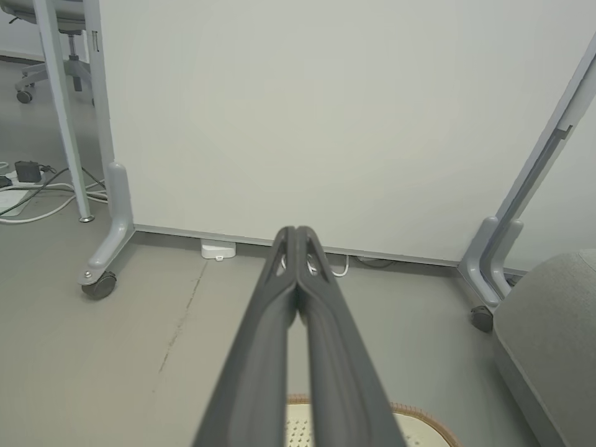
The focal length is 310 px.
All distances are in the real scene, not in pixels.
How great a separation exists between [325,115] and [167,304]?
54.6 centimetres

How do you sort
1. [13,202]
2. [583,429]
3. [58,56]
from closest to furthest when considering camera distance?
[583,429] → [58,56] → [13,202]

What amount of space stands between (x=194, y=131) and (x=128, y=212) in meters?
0.279

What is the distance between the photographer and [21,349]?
551mm

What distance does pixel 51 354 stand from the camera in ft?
1.823

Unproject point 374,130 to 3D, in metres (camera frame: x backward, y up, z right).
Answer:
(-0.657, 0.207, 0.170)

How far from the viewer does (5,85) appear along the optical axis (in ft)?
6.421

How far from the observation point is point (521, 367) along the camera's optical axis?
0.532 m

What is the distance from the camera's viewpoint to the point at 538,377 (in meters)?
0.495

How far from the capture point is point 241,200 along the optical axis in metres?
0.748

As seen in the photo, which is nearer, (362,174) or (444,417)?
(444,417)

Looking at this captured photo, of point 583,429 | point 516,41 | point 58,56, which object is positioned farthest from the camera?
point 58,56

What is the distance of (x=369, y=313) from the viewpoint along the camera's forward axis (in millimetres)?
759

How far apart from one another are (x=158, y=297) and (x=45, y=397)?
10.18 inches

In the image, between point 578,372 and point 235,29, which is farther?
point 235,29

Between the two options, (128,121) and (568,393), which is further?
(128,121)

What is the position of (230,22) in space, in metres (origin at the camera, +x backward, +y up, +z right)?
(-0.545, 0.374, -0.124)

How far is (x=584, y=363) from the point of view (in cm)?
42.4

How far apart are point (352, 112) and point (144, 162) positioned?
0.481 metres

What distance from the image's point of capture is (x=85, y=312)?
25.12 inches

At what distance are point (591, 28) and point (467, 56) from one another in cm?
25.4

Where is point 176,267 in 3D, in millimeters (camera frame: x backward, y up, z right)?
(-786, -113, -310)

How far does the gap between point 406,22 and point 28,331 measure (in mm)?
940
